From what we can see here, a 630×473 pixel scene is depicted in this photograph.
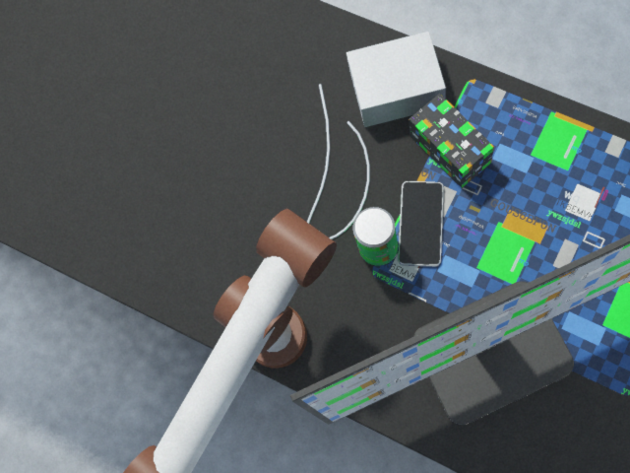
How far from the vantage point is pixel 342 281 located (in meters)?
1.478

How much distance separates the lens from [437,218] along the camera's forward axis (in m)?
1.478

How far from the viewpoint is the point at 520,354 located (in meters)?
1.395

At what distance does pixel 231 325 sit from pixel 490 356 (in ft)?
1.432

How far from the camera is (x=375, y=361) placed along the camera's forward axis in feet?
3.234

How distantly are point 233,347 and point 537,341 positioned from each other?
19.73 inches

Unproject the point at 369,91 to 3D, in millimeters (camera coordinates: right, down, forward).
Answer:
(92, -245, 1485)

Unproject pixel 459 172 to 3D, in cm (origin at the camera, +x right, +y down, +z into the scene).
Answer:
(23.7, -10.4, 143.7)

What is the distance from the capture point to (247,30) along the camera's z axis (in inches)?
64.38

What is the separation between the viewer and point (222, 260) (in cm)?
151.6

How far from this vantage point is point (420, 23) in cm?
251.9

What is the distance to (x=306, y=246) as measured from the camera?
1.218m

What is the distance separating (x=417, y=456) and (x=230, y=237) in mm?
947

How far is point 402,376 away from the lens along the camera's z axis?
118.3cm

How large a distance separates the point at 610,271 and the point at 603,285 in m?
0.099

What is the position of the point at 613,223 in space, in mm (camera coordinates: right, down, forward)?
(495, -22, 1444)

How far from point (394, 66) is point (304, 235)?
0.418 m
